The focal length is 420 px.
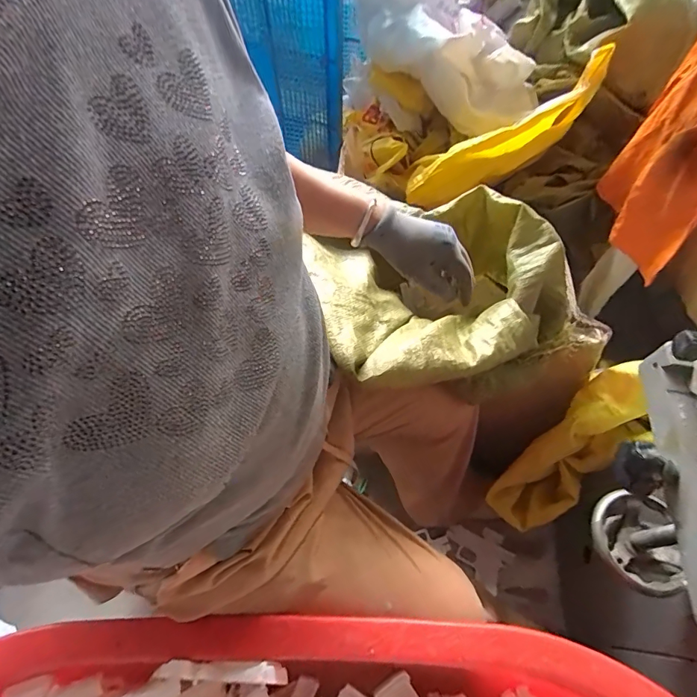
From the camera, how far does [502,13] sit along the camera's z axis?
4.122 feet

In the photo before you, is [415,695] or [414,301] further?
[414,301]

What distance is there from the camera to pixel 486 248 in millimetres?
693

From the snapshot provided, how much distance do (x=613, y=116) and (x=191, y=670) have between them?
4.253 ft

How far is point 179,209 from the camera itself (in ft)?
0.68

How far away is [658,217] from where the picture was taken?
805 millimetres

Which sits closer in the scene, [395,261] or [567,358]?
[395,261]

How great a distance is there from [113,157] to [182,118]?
1.85 inches

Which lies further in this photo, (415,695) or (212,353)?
(415,695)

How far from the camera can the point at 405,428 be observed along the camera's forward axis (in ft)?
2.25

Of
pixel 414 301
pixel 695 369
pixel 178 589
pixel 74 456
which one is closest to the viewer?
pixel 74 456

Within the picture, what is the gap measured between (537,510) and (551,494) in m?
0.04

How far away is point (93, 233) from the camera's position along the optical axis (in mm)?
170

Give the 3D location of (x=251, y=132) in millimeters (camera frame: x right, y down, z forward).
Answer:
(-62, -139, 272)

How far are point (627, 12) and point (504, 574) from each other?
3.895ft

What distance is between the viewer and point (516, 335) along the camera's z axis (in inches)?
22.71

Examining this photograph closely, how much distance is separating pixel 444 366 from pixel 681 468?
275 mm

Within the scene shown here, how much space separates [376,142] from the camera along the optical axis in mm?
1136

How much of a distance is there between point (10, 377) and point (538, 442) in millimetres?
783

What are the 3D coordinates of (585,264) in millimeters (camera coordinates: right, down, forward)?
(617, -219, 1103)

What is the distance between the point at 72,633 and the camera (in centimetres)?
41.8

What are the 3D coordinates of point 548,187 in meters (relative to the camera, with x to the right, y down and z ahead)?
(0.483, -0.388, 1.021)

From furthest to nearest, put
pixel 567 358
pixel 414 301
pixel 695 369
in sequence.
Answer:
pixel 414 301, pixel 567 358, pixel 695 369
